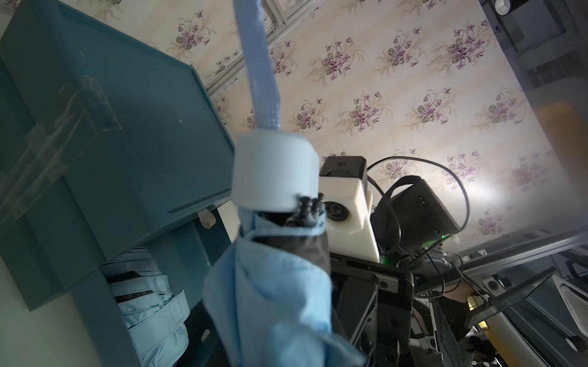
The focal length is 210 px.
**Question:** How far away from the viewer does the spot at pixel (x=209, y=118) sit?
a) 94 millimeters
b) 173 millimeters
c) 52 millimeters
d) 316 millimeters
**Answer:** d

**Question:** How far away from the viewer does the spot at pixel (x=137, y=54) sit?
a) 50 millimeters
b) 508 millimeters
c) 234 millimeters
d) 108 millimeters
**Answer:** c

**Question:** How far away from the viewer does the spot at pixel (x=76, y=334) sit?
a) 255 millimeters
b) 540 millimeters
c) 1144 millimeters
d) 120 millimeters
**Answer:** a

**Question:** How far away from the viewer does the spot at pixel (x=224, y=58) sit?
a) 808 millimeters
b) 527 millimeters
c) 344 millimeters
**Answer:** a

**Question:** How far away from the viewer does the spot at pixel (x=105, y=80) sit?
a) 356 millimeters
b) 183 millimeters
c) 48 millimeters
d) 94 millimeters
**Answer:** b

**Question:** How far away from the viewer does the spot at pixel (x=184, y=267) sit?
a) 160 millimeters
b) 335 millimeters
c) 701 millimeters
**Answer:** b

